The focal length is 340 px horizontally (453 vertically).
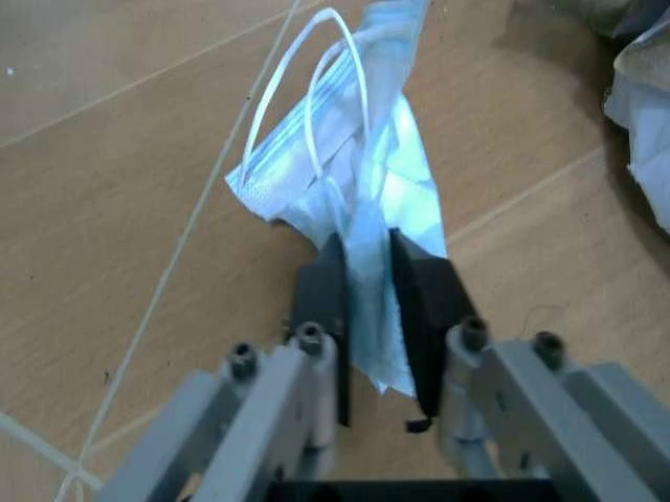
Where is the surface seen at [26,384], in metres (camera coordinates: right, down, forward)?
(-0.137, 0.043, 0.152)

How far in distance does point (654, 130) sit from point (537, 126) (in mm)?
46

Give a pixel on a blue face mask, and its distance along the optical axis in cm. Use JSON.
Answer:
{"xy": [351, 168], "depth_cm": 15.4}

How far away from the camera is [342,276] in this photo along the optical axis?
0.11 metres

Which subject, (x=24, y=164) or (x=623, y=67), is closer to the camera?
(x=623, y=67)

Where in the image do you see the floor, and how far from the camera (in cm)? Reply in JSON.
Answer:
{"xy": [127, 210], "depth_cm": 17.7}

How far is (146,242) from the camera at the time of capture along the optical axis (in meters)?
0.17

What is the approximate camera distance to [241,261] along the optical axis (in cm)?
16.2

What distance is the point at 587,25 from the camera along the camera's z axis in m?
0.18

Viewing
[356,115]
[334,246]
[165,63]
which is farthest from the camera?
[165,63]

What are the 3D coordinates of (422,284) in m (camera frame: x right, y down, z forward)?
(0.028, 0.007, 0.103)

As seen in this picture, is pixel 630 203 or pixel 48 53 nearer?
pixel 630 203

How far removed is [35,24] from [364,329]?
0.27 metres

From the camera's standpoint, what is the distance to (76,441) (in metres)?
0.14

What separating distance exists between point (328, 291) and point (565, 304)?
0.357ft

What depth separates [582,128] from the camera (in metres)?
0.17

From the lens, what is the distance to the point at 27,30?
228mm

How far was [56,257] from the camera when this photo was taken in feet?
0.56

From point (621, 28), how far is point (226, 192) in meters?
0.21
